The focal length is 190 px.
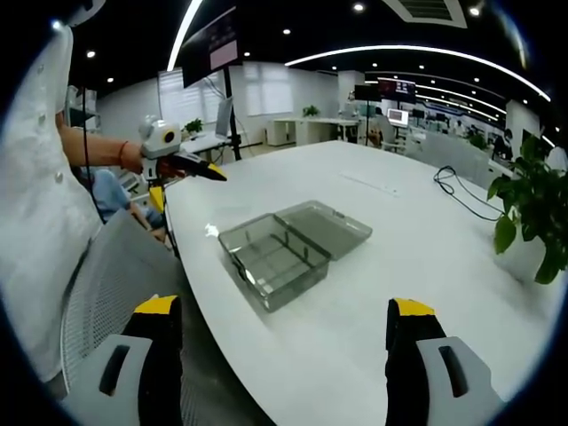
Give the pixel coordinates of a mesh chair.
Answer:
(116, 283)

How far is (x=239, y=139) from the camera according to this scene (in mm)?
1058

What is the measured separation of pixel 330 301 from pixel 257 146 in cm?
512.8

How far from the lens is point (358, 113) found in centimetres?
336.5

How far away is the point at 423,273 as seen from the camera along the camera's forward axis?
0.249 meters

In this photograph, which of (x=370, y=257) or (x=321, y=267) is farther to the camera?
(x=370, y=257)

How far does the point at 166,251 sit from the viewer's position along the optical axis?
0.307 m

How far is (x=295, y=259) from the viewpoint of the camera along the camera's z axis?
31.5 cm

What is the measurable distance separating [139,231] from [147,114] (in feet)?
16.961

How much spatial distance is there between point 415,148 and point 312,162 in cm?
197.3

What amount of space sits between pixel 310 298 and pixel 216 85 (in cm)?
539.0

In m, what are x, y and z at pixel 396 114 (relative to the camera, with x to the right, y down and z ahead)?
(1.622, -1.492, 2.081)

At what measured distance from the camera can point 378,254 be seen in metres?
0.306

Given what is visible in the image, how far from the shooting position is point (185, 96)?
362.2cm

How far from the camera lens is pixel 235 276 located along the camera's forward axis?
11.42 inches

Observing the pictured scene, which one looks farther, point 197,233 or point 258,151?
point 258,151

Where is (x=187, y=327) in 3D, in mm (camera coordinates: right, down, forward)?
(-135, 153, 203)
